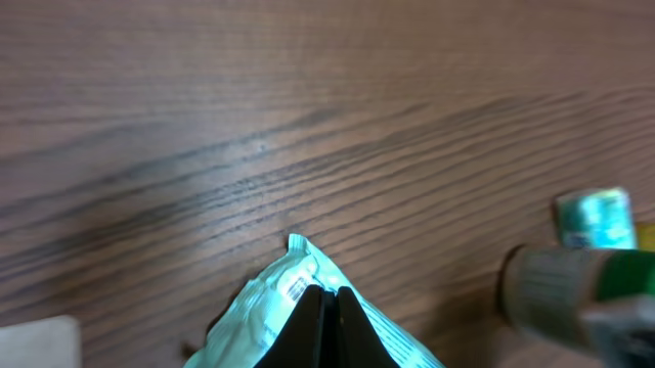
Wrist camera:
Imagine showing someone this image flipped left-to-right; which object would they see farther left, the packet @ (242, 336) or the green ribbed lid @ (626, 279)?
=> the green ribbed lid
From the camera's view, to catch the green ribbed lid @ (626, 279) before it topples sideways into the packet @ (242, 336), put the support on its left or right side?
=> left
